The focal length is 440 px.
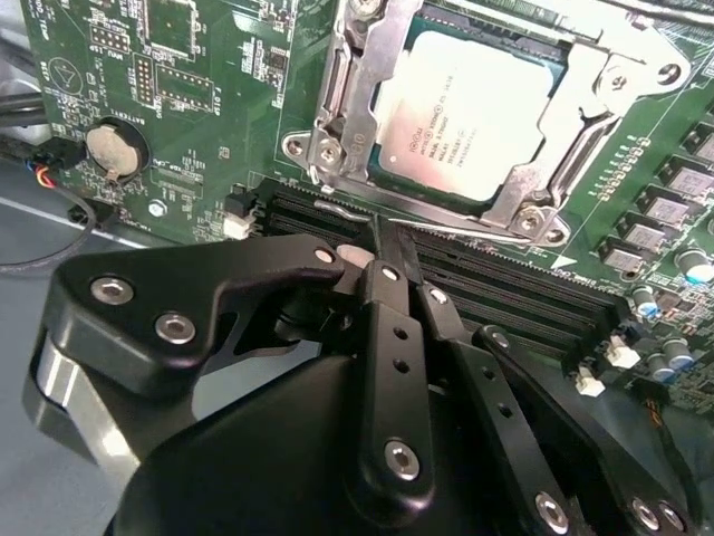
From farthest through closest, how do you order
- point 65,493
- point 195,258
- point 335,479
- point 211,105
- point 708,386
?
1. point 708,386
2. point 211,105
3. point 65,493
4. point 195,258
5. point 335,479

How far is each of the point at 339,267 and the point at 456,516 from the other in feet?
0.204

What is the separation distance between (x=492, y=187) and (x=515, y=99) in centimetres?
2.8

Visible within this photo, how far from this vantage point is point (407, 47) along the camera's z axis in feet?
0.393

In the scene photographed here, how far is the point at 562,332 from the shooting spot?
0.176m

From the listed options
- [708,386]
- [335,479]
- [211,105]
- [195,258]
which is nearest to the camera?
[335,479]

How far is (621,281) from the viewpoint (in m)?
0.161

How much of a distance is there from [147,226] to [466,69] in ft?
0.481

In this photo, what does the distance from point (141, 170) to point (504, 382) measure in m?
0.152

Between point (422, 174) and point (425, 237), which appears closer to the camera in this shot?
point (422, 174)

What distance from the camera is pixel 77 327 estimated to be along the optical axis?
0.212 feet

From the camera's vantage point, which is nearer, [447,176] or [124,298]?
[124,298]

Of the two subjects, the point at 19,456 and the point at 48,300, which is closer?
the point at 48,300

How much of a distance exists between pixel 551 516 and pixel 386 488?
0.027m

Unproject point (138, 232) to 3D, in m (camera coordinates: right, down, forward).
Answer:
(-0.096, -0.015, 0.195)

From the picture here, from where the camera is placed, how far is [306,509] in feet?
0.190

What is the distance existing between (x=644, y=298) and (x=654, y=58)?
0.082 m

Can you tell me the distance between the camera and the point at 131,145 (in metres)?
0.161

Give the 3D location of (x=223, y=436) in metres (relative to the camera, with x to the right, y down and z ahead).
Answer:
(-0.019, 0.024, 0.062)

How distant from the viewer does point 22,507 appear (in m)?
0.117

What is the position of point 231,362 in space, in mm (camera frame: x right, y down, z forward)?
(-28, 22, 99)

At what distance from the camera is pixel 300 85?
0.140 metres

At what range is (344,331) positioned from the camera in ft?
0.350
